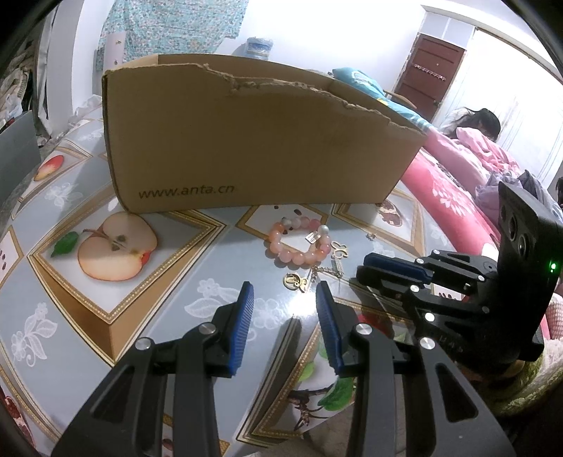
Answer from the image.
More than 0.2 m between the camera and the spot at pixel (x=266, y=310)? no
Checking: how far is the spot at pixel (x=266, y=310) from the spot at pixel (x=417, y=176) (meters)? about 0.382 m
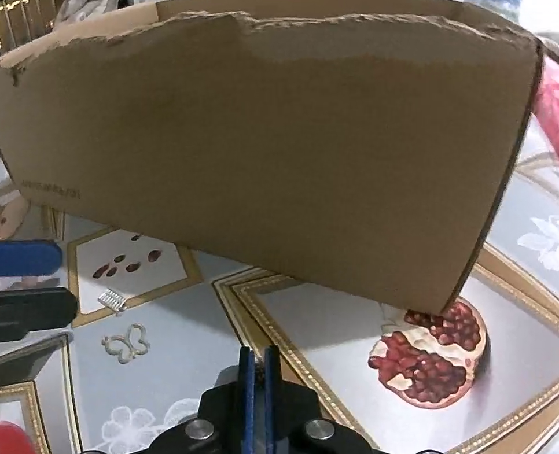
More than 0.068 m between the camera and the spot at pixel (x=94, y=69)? yes
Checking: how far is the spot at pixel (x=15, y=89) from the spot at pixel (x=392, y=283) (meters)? about 0.210 m
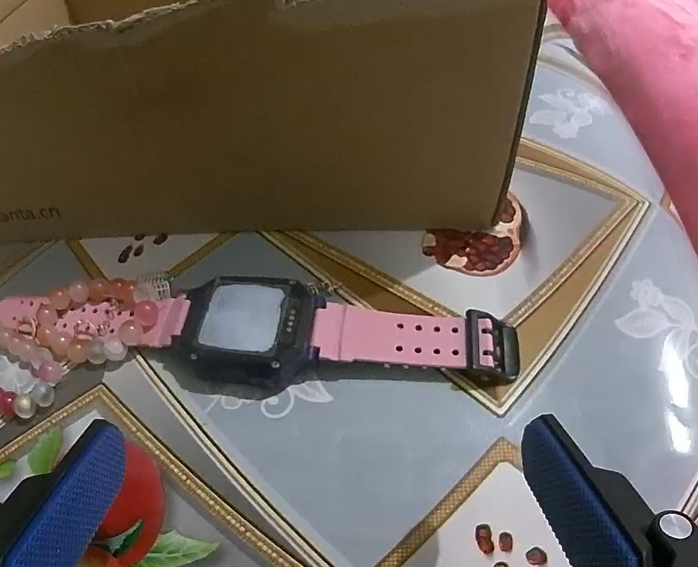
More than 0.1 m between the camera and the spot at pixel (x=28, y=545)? no
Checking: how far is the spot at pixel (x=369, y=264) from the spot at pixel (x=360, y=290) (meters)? about 0.013 m
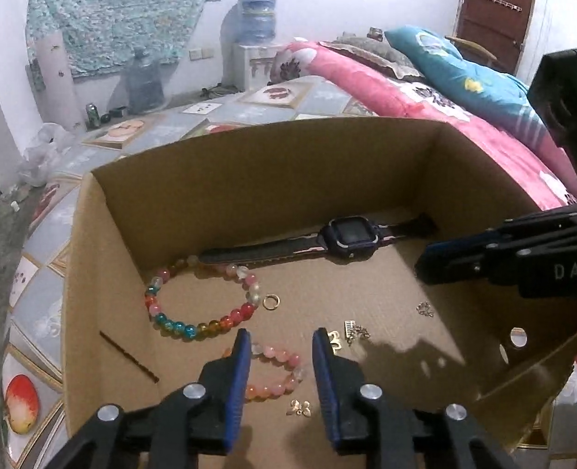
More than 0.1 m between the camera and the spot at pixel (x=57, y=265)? yes
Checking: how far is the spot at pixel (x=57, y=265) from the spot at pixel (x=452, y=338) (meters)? about 0.388 m
